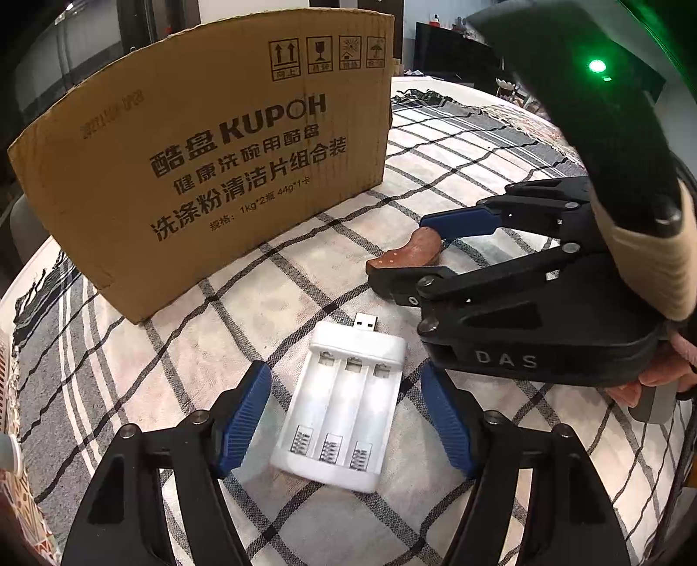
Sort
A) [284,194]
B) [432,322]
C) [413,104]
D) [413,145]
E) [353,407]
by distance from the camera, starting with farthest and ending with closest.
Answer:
[413,104] > [413,145] > [284,194] > [353,407] > [432,322]

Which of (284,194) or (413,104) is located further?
(413,104)

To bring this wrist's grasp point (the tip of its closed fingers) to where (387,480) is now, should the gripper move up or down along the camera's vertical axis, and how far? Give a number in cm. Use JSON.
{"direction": "down", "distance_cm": 4.9}

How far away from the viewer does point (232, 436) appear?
0.073m

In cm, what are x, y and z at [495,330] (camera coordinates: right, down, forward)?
(4.4, 1.0, 6.9)

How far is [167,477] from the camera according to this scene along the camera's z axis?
0.094 meters

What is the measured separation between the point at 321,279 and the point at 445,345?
0.100m

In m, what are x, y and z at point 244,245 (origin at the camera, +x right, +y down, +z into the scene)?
(-0.069, -0.034, 0.172)

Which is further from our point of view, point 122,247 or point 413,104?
point 413,104

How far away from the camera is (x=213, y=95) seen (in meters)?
0.089

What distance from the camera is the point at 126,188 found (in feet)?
0.292

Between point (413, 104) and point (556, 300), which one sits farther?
point (413, 104)

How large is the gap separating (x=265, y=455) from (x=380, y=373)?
70mm

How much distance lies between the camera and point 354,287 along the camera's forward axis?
162 millimetres

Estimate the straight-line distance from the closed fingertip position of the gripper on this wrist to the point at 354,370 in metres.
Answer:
0.006

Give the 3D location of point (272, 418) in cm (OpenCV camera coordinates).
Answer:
(-3.6, 6.0, 11.9)

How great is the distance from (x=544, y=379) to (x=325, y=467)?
8.8cm

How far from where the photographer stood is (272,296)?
0.159 m

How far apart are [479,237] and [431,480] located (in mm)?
169

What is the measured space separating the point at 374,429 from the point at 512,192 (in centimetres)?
16.0

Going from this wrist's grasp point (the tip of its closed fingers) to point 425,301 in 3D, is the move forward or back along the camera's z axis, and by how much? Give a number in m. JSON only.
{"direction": "back", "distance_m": 0.025}

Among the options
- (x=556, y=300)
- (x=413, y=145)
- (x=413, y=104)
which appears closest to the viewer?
(x=556, y=300)

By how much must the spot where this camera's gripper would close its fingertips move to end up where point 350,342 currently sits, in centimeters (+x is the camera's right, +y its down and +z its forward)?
(0.3, -1.3, -0.5)

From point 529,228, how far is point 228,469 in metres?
0.175

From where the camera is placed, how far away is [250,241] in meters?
0.173

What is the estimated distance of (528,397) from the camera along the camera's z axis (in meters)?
0.117

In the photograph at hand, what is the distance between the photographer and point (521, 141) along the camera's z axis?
12.91 inches
